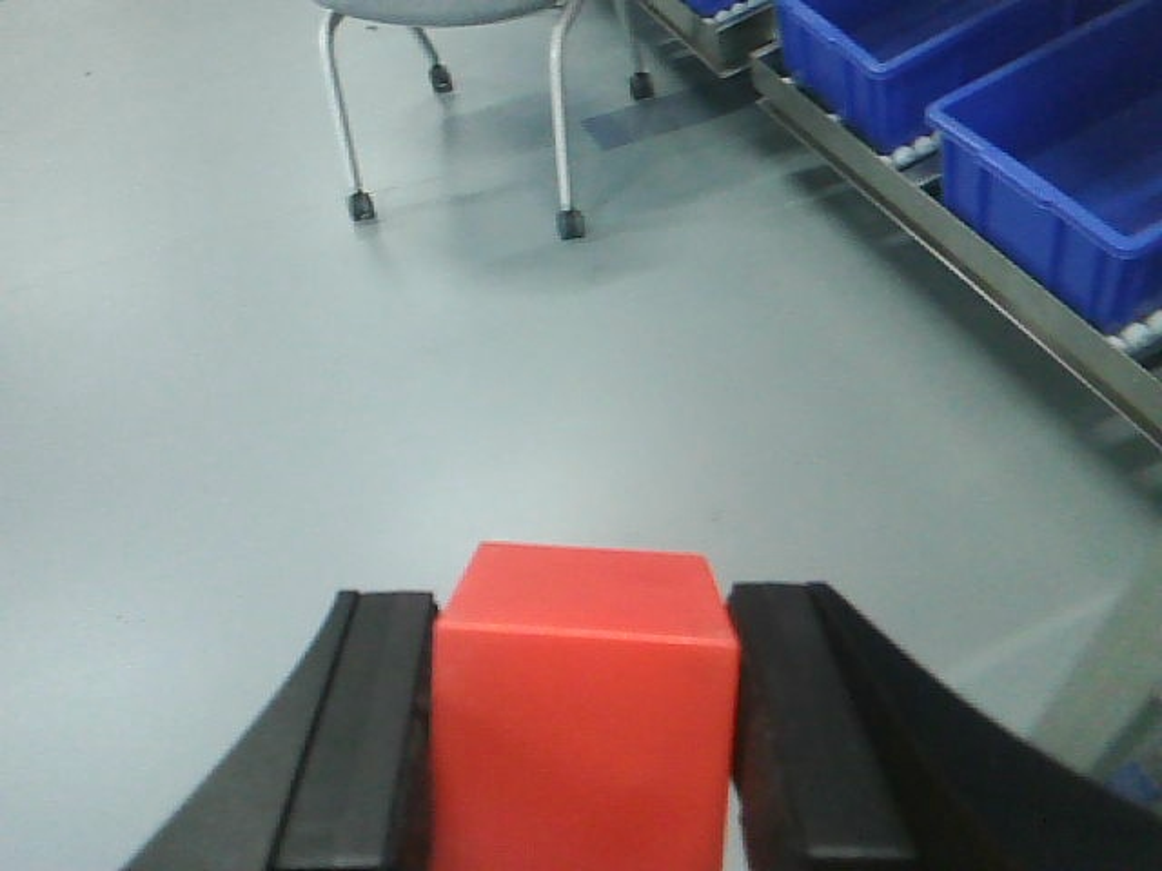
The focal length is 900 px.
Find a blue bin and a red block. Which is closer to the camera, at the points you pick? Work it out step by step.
Blue bin: pixel (1055, 137), depth: about 130.8 cm
Red block: pixel (587, 663), depth: about 10.4 cm
Depths: 10.4 < 130.8
Answer: red block
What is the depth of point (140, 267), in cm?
185.2
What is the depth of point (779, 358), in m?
1.415
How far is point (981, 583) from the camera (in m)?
1.123
